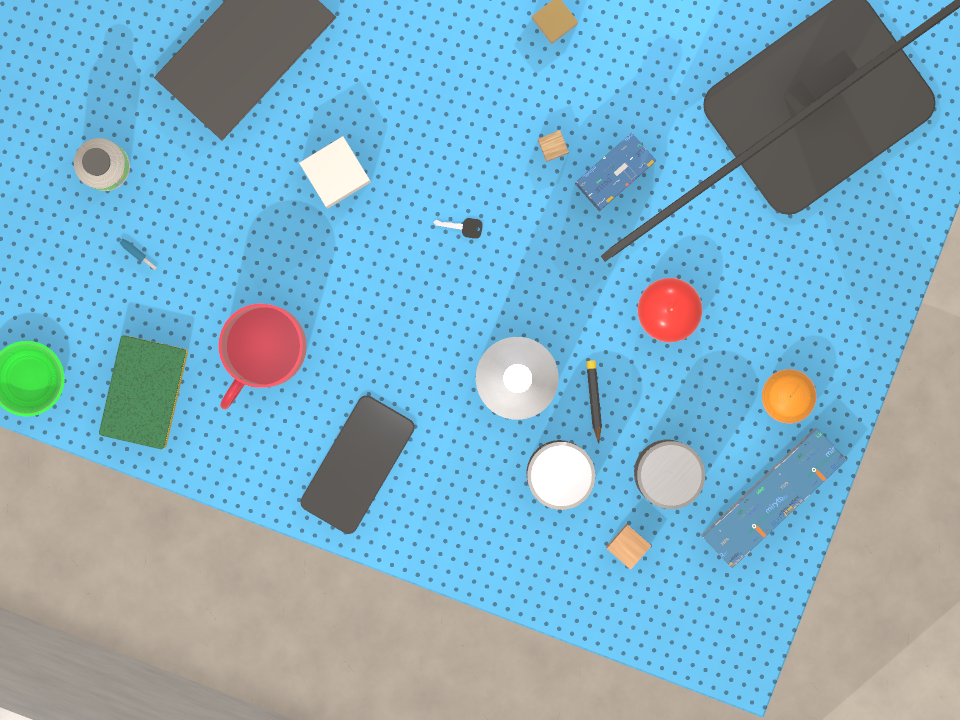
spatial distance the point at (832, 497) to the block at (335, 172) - 0.66 m
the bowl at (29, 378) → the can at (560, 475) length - 0.61 m
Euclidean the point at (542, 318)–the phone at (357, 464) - 0.26 m
